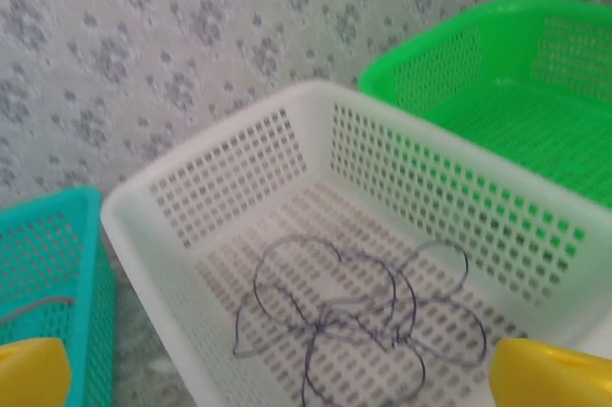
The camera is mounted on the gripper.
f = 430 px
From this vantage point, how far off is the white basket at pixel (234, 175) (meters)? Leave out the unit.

0.444

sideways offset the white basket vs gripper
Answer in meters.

0.044 left

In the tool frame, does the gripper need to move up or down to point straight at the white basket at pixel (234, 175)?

down

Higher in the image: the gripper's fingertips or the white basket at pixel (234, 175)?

the white basket at pixel (234, 175)

